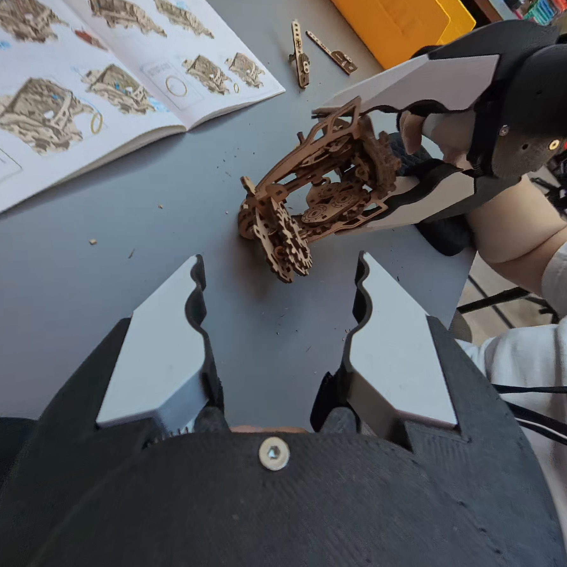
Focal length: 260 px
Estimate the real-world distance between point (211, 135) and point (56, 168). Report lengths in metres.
0.116 meters
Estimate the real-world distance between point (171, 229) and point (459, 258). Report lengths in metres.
0.362 meters
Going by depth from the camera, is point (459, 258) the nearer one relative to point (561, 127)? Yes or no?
No
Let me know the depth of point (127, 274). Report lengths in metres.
0.151 meters
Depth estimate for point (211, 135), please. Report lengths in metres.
0.215 meters
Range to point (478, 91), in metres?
0.146 meters
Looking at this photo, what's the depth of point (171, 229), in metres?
0.172 meters
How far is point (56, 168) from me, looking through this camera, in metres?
0.143 meters
